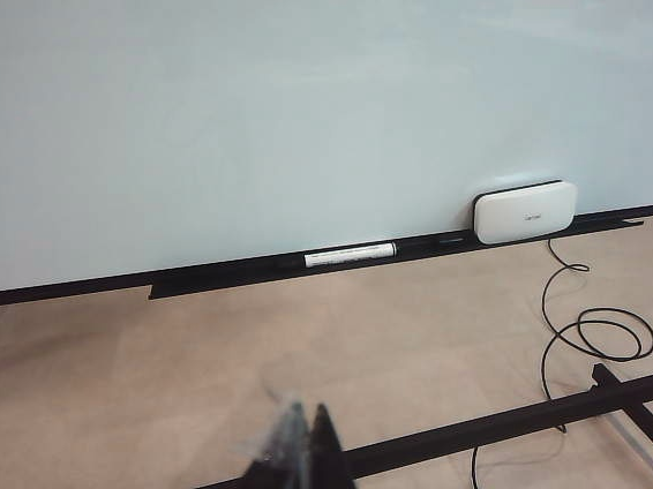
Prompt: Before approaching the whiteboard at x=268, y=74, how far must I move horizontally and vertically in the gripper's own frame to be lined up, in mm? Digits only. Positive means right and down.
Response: -80, 46

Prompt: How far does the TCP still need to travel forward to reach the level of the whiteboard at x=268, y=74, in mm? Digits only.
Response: 436

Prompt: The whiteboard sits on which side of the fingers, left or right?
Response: left

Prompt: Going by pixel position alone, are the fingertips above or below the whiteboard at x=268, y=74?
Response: below

